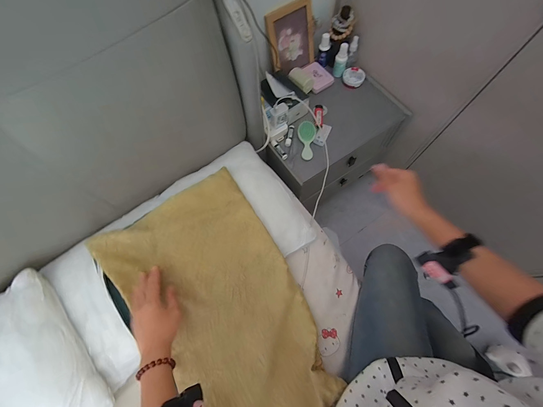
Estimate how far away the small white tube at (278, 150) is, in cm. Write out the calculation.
Edges: (271, 140), (286, 158)
Real size ≈ 7.0 cm
Apparent size = √((286 - 271)² + (158 - 140)²) = 23 px
Focal length ≈ 240 px
Depth = focal length · real size / apparent size = 240 · 7.0 / 23 = 73.0 cm
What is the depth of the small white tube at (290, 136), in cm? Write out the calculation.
Edges: (291, 125), (287, 147)
Real size ≈ 6.9 cm
Apparent size = √((291 - 287)² + (147 - 125)²) = 22 px
Depth = focal length · real size / apparent size = 240 · 6.9 / 22 = 75.3 cm
